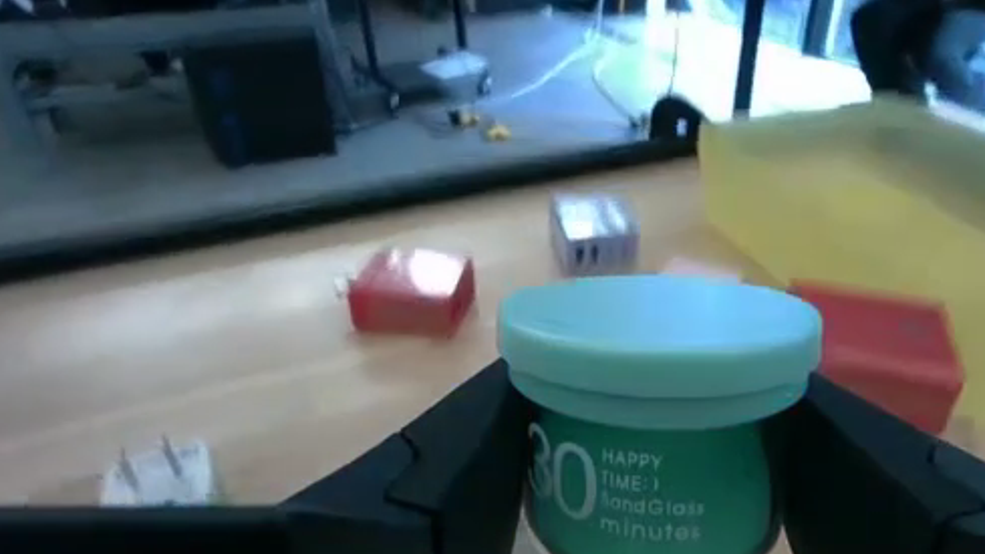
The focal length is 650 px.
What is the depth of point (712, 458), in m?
0.079
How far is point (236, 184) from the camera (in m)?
2.502
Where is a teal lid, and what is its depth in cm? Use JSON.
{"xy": [645, 351], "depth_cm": 7.5}
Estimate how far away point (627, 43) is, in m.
4.274
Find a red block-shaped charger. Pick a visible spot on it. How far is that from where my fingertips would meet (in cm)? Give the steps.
Where the fingertips would meet: at (642, 382), depth ≈ 11.0 cm
Red block-shaped charger: at (411, 293), depth ≈ 33.8 cm
Ahead = object depth - fingertip depth = 33.8 - 11.0 = 22.8 cm
Right of the fingertips ≈ -9.8 cm
Down from the fingertips ≈ -0.6 cm
Distance = sqrt(ahead^2 + right^2 + down^2) = sqrt(22.8^2 + (-9.8)^2 + (-0.6)^2) = 24.8 cm
